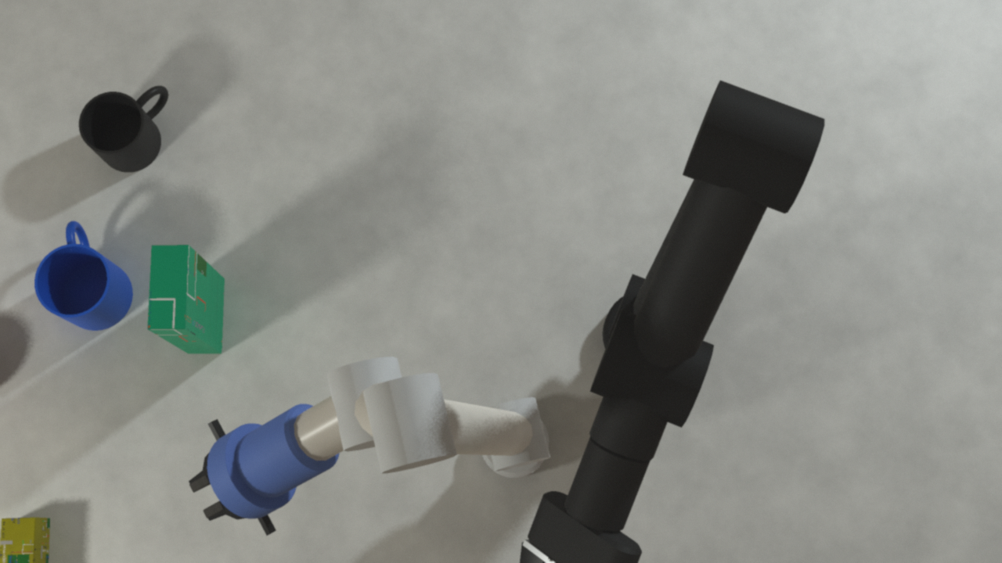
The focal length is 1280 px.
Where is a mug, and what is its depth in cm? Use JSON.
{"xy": [121, 127], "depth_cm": 153.3}
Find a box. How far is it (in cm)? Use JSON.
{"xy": [185, 299], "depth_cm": 131.6}
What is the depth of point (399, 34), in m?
1.560
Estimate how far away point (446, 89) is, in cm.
154.6
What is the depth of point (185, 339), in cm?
137.8
